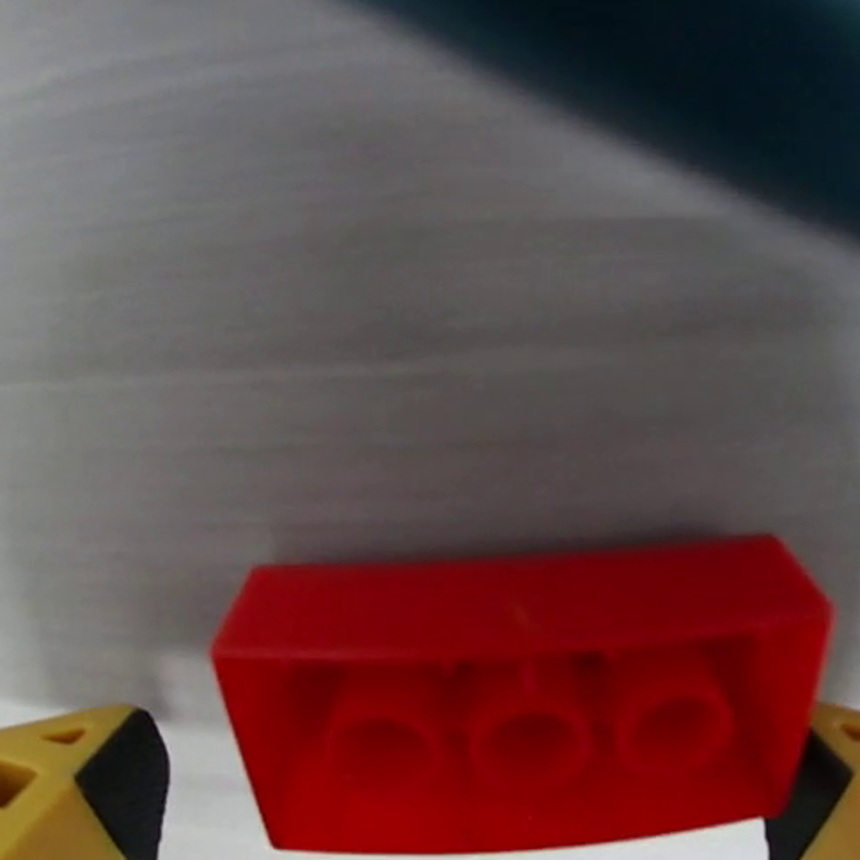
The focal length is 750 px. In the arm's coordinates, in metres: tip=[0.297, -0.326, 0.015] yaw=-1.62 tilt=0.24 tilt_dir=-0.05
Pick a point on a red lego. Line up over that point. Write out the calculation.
Red lego: at (594, 695)
Spot straight below the gripper: (454, 775)
Gap right in the picture ≈ 0.015 m
Gap up in the picture ≈ 0.022 m
Picture right, in the arm's axes = (cos(yaw), sin(yaw)) = (cos(-1.62), sin(-1.62)) = (-0.049, -0.999)
Picture up, in the arm's axes = (-sin(yaw), cos(yaw)) = (0.999, -0.049)
Move = gap right × picture right + gap up × picture up = 0.015 × (-0.049, -0.999) + 0.022 × (0.999, -0.049) = (0.021, -0.016) m
Target = tip + move = (0.297, -0.326) + (0.021, -0.016) = (0.318, -0.342) m
Length of the move = √(0.021² + (-0.016)²) = 0.026 m
Lined up before the move (within 0.02 m)? 0.026 ≥ 0.02, so no
